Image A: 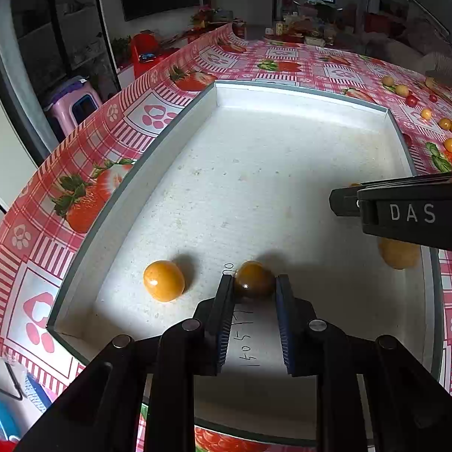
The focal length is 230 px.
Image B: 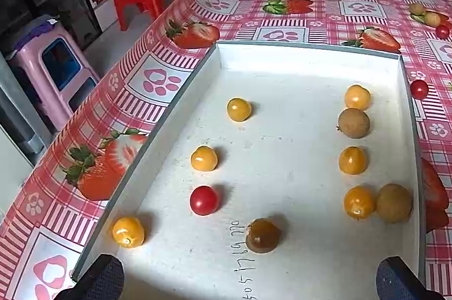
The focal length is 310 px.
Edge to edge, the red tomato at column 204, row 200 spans 2.2 cm.
